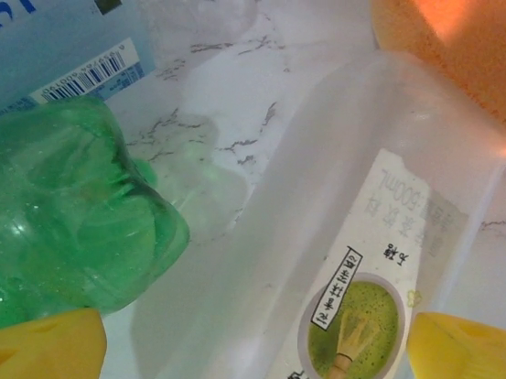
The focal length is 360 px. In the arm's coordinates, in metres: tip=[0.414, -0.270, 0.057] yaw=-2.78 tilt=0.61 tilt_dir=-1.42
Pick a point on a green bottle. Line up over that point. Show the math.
Green bottle: pixel (68, 229)
Going straight down, the gripper lands at: (256, 329)
Error right in the image ≈ -0.048 m
Error up in the image ≈ 0.026 m
Image right, in the arm's axes = (cos(yaw), sin(yaw)) = (cos(-2.78), sin(-2.78)) = (-0.935, -0.354)
Image up, in the arm's axes = (-sin(yaw), cos(yaw)) = (0.354, -0.935)
Move = error right × image right + error up × image up = -0.048 × (-0.935, -0.354) + 0.026 × (0.354, -0.935) = (0.054, -0.007) m
Target = tip + move = (0.414, -0.270) + (0.054, -0.007) = (0.468, -0.277) m
Length of the move = √(0.054² + (-0.007)²) = 0.054 m
Lined up already (within 0.02 m)? 0.054 ≥ 0.02, so no
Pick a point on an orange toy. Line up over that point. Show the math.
Orange toy: pixel (487, 45)
Going straight down, the gripper lands at: (256, 329)
Error right in the image ≈ 0.054 m
Error up in the image ≈ 0.073 m
Image right, in the arm's axes = (cos(yaw), sin(yaw)) = (cos(-2.78), sin(-2.78)) = (-0.935, -0.354)
Image up, in the arm's axes = (-sin(yaw), cos(yaw)) = (0.354, -0.935)
Move = error right × image right + error up × image up = 0.054 × (-0.935, -0.354) + 0.073 × (0.354, -0.935) = (-0.025, -0.087) m
Target = tip + move = (0.414, -0.270) + (-0.025, -0.087) = (0.389, -0.357) m
Length of the move = √((-0.025)² + (-0.087)²) = 0.091 m
Lined up already (within 0.02 m)? 0.091 ≥ 0.02, so no
